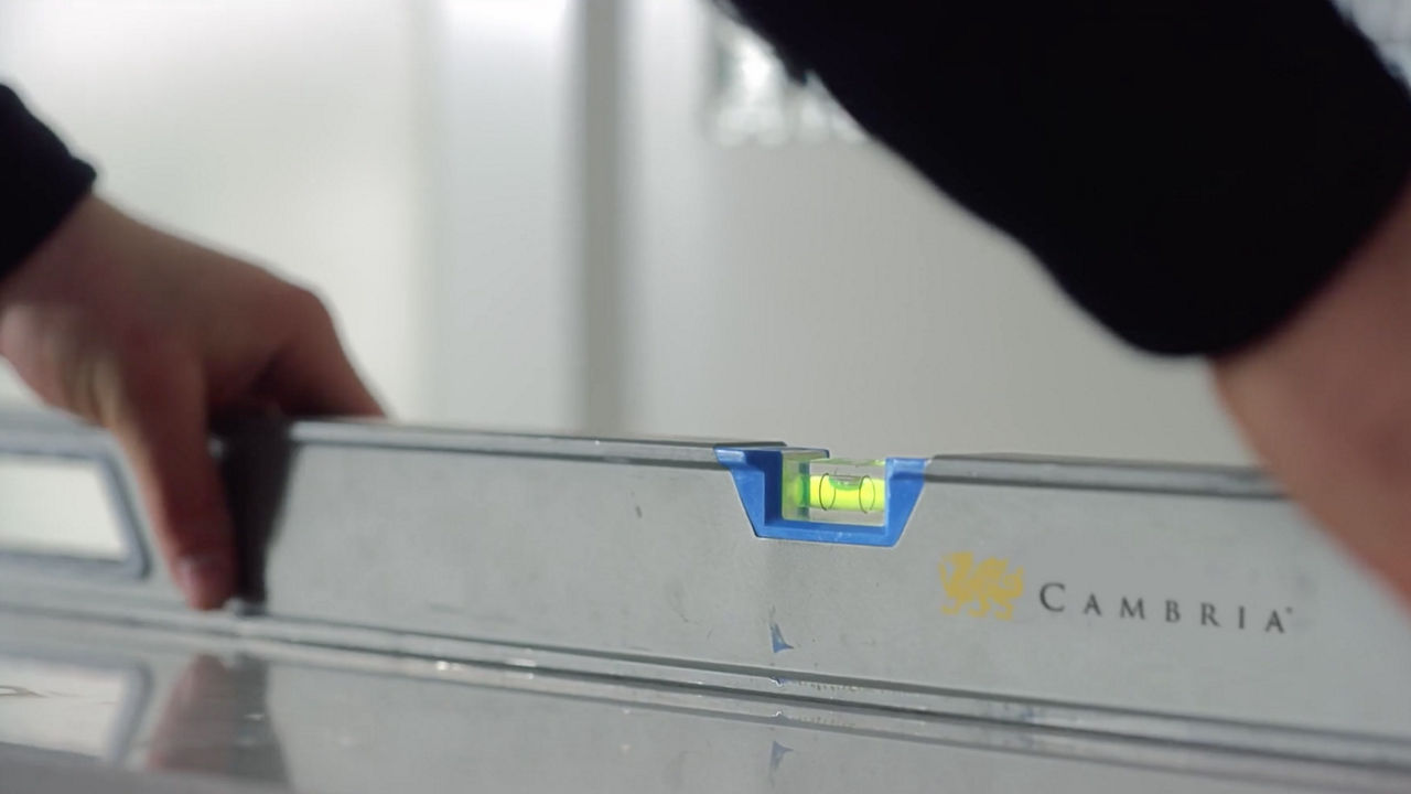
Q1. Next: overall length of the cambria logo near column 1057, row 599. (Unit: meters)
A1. approx. 0.087 m

